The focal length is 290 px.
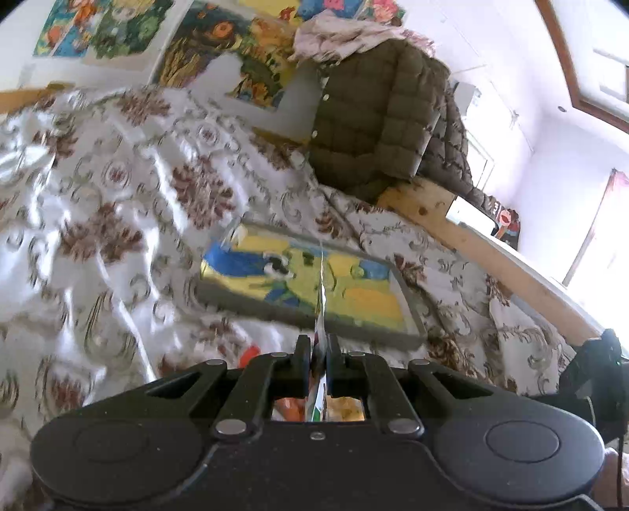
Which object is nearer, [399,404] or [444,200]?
[399,404]

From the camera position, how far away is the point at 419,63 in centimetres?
77.6

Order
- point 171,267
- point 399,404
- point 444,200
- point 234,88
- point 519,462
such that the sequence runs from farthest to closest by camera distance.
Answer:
point 234,88 > point 444,200 > point 171,267 > point 399,404 > point 519,462

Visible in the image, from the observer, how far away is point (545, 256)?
224.4cm

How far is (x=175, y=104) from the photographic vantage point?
636mm

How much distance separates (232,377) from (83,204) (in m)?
0.517

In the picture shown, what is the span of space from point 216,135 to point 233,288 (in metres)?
0.500

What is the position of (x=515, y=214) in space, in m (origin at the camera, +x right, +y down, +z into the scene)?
(2.027, -0.582, 2.500)

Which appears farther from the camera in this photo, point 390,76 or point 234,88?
point 234,88

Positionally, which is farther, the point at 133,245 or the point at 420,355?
the point at 420,355

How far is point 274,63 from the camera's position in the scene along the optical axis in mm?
975

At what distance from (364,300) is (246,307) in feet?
0.784

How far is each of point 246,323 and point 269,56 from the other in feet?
3.626

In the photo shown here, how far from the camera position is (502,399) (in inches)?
2.45

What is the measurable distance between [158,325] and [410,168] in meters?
0.765

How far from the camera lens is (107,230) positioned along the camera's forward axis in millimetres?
388

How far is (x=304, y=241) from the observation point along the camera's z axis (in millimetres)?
635

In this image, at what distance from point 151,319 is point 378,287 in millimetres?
438

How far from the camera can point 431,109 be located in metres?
0.783

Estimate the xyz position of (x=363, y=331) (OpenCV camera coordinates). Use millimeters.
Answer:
(65, 87, 417)

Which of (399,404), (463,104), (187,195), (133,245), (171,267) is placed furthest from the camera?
(463,104)

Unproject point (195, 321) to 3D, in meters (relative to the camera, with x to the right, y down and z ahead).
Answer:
(-0.156, 0.064, 0.347)

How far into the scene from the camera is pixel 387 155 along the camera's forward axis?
0.820 m
